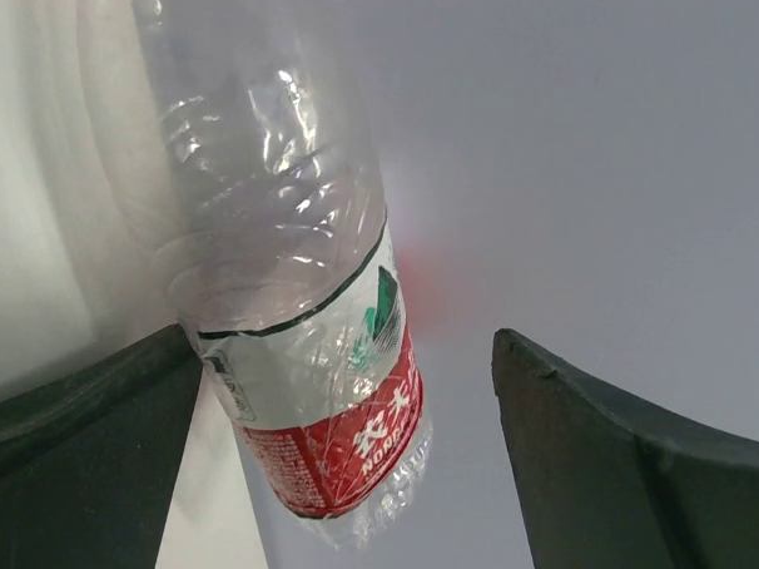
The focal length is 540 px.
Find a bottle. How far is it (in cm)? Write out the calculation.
Position in the image: (276, 271)
Edge pixels: (156, 274), (388, 226)
Size in pixels = sqrt((388 - 156)^2 + (274 - 226)^2) = 237 px
True size ≈ 5.7 cm
Distance = focal length * true size / size in pixels = 540 * 5.7 / 237 = 13.0 cm
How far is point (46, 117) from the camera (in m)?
0.094
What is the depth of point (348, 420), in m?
0.131
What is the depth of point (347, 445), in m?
0.133
